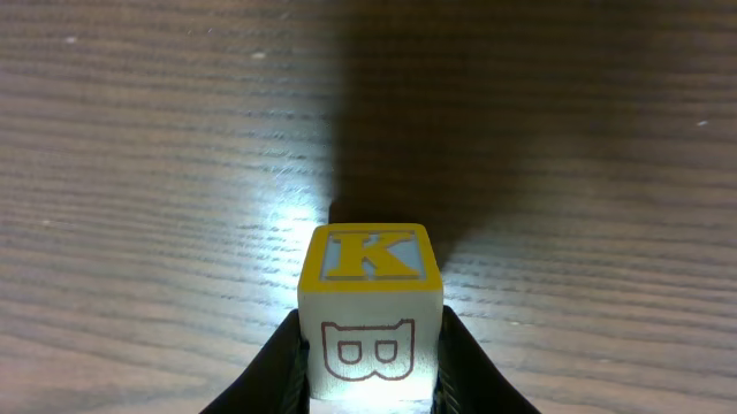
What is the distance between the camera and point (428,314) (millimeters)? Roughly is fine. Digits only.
75

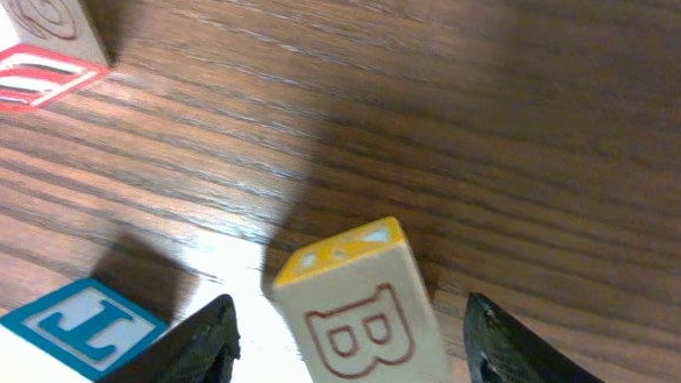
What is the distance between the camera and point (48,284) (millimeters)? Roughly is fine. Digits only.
115

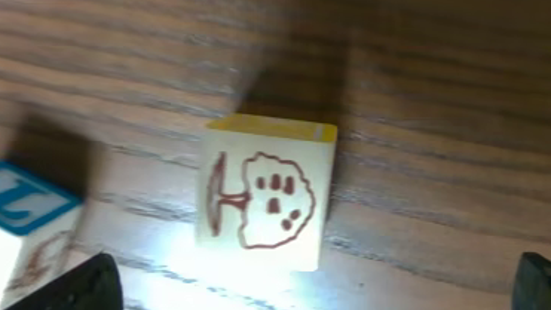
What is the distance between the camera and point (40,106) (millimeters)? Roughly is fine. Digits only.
146

